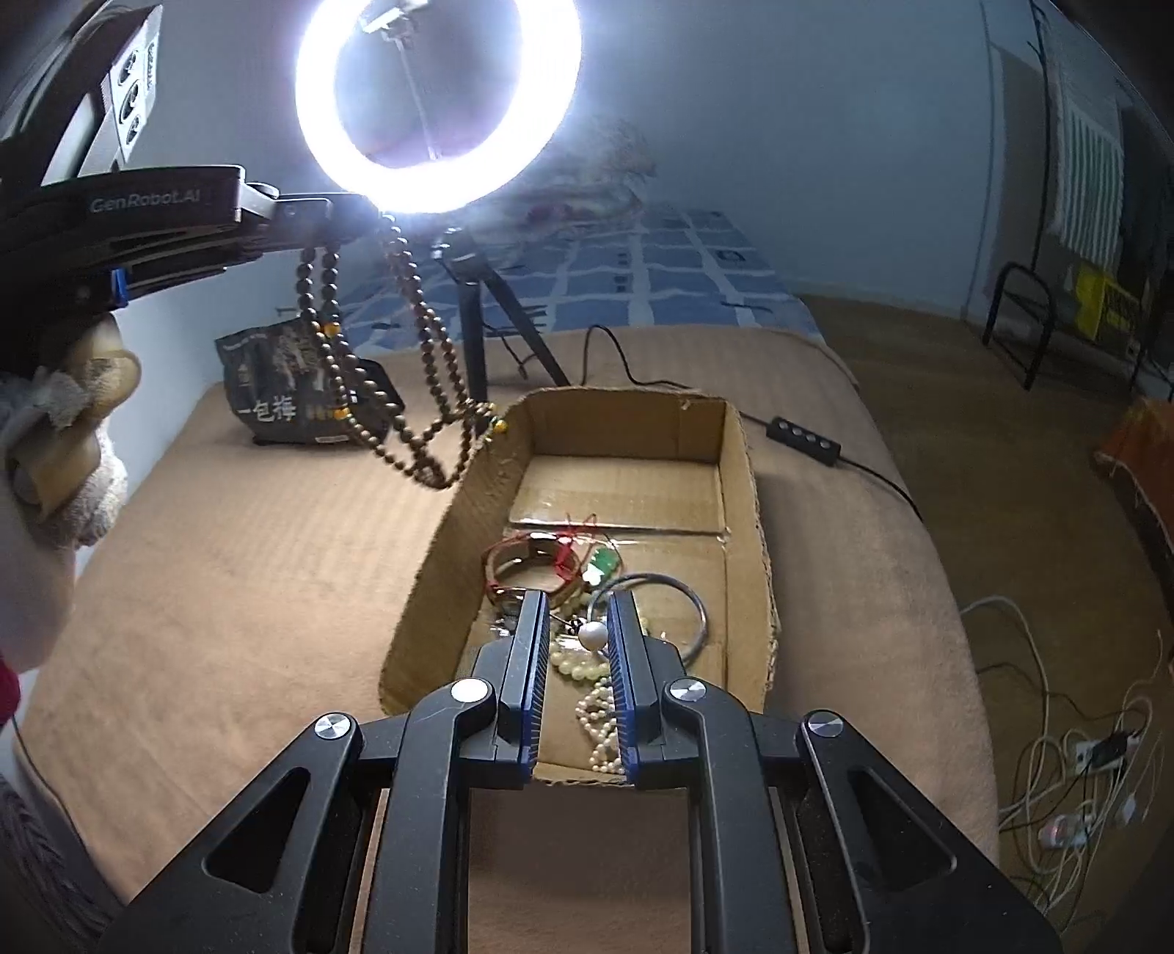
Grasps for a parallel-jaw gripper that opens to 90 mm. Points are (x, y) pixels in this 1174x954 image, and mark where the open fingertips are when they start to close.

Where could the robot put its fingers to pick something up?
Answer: [[820, 433], [827, 479]]

